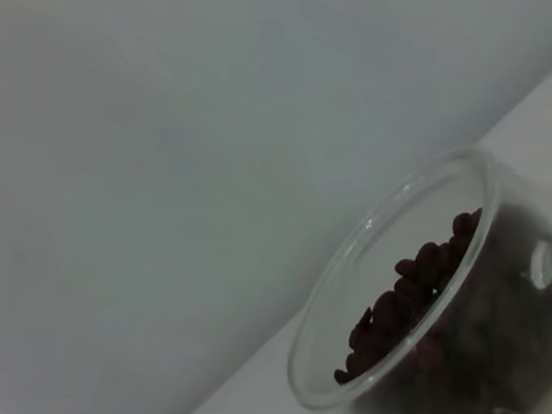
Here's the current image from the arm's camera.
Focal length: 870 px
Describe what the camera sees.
A clear, round-rimmed container sits at the lower right, holding a pile of small, dark reddish-brown pieces. The rest of the view is mostly a plain pale grey surface, and the whole scene is dim and tilted.
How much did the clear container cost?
The photo doesn't show a price, so I can't tell what the container cost.
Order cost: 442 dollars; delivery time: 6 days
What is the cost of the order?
The order costs 442 dollars.
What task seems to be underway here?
Possibly handling or scooping from the container, but it's unclear.
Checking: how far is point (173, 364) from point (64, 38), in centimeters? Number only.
22.1
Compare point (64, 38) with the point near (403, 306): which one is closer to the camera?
point near (403, 306)
